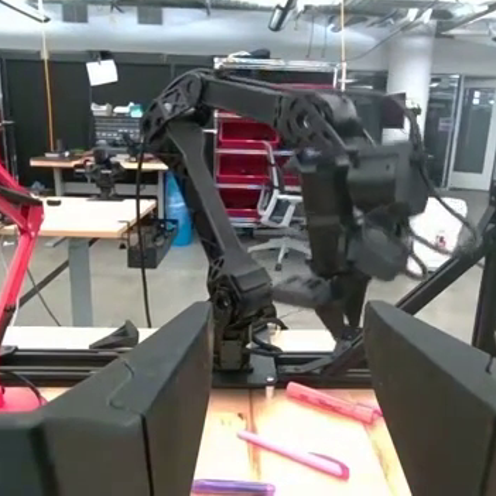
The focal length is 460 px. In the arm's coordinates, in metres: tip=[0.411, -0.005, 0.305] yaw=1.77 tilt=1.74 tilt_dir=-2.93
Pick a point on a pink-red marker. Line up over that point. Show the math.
Pink-red marker: pixel (318, 461)
Spot straight below the gripper: below the picture
Offset right in the picture ≈ 0.072 m
Offset up in the picture ≈ 0.342 m
Picture right, in the arm's axes = (cos(yaw), sin(yaw)) = (cos(1.77), sin(1.77)) = (-0.198, 0.980)
Picture up, in the arm's axes = (-sin(yaw), cos(yaw)) = (-0.980, -0.198)
Move = offset right × picture right + offset up × picture up = 0.072 × (-0.198, 0.980) + 0.342 × (-0.980, -0.198) = (-0.349, 0.003) m
Target = tip + move = (0.411, -0.005) + (-0.349, 0.003) = (0.062, -0.002) m
Distance to move = √((-0.349)² + 0.003²) = 0.349 m
Lined up to begin with (within 0.02 m)? 0.349 ≥ 0.02, so no
